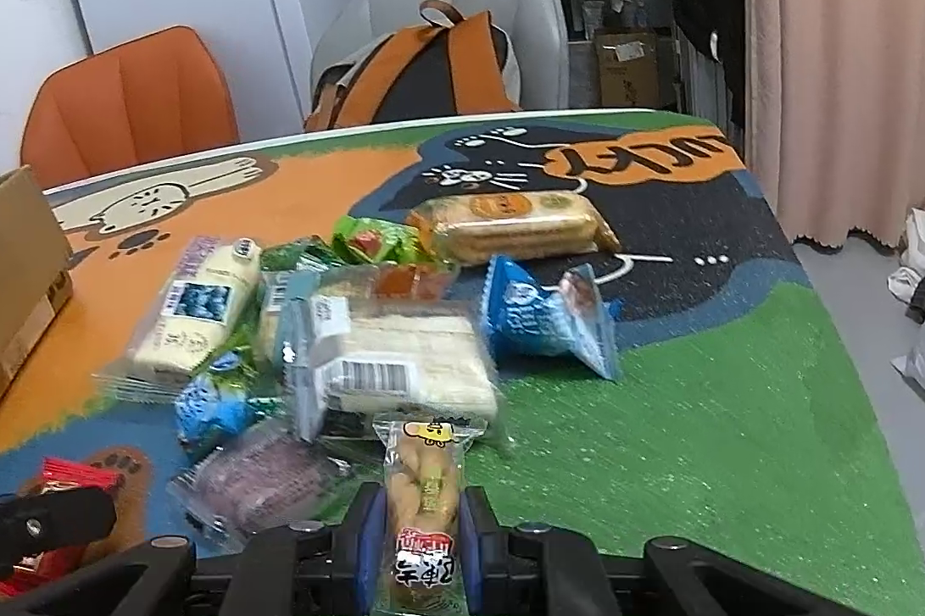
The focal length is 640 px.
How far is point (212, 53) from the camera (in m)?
1.18
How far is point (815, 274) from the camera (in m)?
1.48
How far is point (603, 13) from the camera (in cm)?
264.5
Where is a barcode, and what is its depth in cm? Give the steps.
Location: (352, 374)
Endpoints: (333, 375), (408, 380)
Apparent span = sqrt((408 - 333)^2 + (380 - 375)^2) = 75 px
Actual span: about 2.4 cm
Distance from the camera = focal length * actual span / apparent span = 640 * 2.4 / 75 = 20.5 cm
